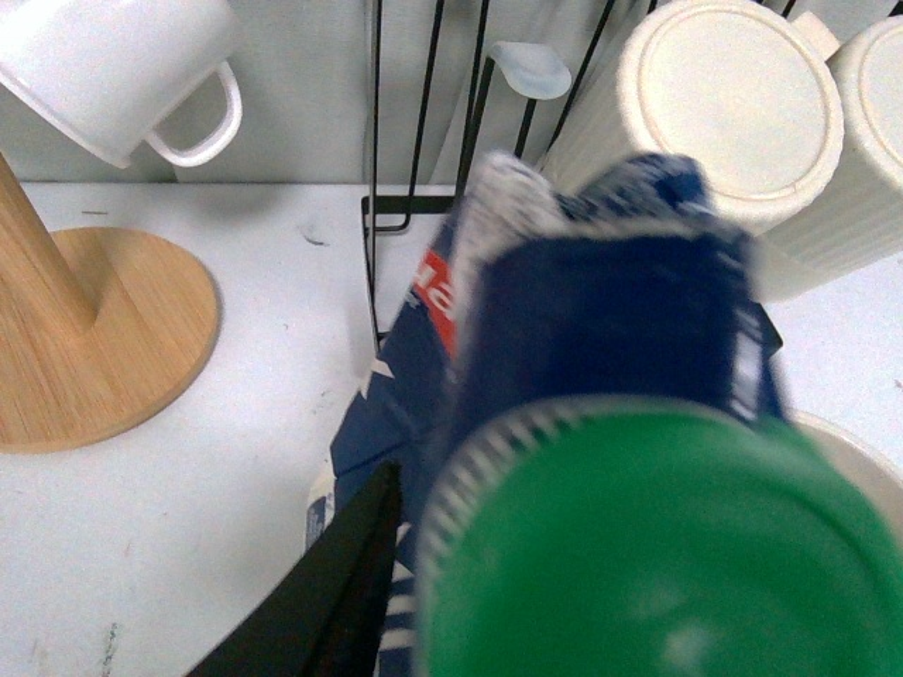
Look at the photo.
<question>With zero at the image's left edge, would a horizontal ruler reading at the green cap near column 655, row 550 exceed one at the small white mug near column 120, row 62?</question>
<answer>yes</answer>
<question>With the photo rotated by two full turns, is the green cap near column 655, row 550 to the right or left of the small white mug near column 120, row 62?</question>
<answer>right</answer>
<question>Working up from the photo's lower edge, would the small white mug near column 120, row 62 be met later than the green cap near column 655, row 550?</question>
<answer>yes</answer>
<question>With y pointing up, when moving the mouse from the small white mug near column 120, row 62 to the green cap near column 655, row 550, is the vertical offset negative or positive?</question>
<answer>negative</answer>
